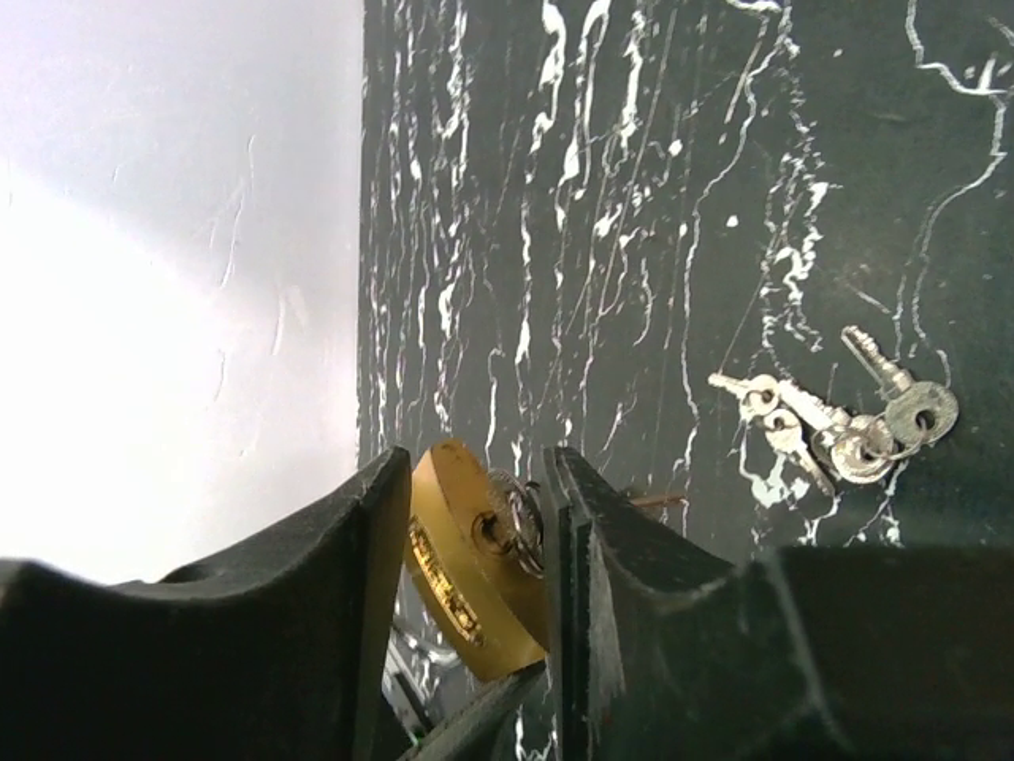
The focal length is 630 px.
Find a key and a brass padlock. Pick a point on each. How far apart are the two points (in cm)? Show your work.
Key: at (921, 413), depth ≈ 18.1 cm
Brass padlock: at (484, 601), depth ≈ 15.1 cm
Difference in the image plane ≈ 13.4 cm
Depth difference = 18.1 - 15.1 = 3.0 cm
Straight-line distance = √(difference in the image plane² + depth difference²) = √(13.4² + 3.0²) = 13.7 cm
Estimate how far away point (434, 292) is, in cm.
51.1
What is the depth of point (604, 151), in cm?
31.0
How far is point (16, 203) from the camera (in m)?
0.58
